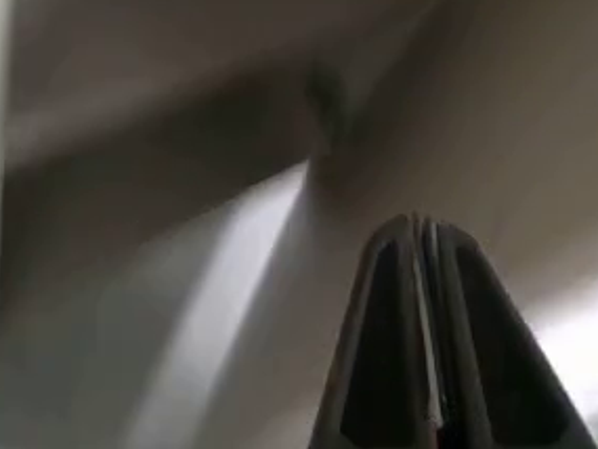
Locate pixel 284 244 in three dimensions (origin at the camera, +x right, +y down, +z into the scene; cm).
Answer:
(-1.5, 2.5, 84.7)

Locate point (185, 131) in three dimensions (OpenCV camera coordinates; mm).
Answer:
(-114, -96, 731)

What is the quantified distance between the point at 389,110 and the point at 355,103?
0.129 ft

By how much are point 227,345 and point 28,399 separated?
21.7 centimetres

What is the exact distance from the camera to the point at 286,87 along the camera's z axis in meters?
0.730

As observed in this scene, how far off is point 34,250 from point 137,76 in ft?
0.880

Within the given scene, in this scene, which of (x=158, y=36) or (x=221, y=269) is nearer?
(x=158, y=36)

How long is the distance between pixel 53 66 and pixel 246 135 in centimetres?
37.9

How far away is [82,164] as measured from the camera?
667 mm

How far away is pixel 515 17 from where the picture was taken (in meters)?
0.511

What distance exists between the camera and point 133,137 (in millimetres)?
701

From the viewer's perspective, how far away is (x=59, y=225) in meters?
0.638

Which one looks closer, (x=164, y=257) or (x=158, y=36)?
(x=158, y=36)

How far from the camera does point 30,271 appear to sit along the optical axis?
24.11 inches

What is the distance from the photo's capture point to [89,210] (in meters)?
0.655

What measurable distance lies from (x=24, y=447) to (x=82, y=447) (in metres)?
0.053

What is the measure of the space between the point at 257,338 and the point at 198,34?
0.444 meters

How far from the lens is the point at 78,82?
397 millimetres

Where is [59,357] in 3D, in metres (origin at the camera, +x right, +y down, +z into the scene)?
(-0.238, 0.135, 0.709)

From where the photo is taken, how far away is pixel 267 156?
2.524ft
